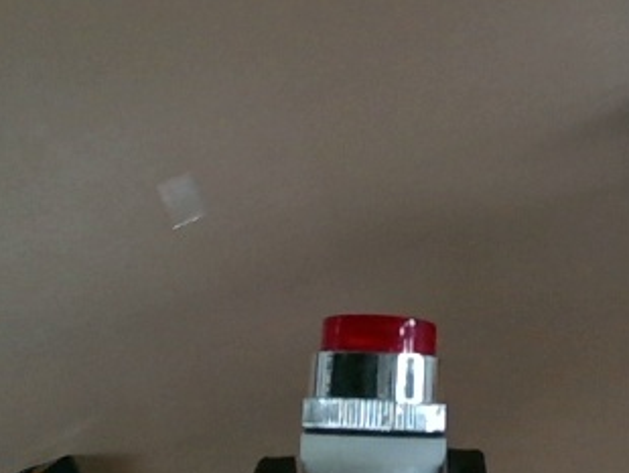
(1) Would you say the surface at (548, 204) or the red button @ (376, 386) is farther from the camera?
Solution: The surface at (548, 204) sits farther back.
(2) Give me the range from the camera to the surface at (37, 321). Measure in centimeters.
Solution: Estimated at 55.4 centimeters.
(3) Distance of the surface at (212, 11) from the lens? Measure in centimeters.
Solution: Estimated at 48.3 centimeters.
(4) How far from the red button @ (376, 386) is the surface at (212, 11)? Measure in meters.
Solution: 0.376 meters or so.
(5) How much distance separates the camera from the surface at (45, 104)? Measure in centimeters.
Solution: 52.6 centimeters or so.
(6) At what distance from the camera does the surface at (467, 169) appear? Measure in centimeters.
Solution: That's 45.2 centimeters.
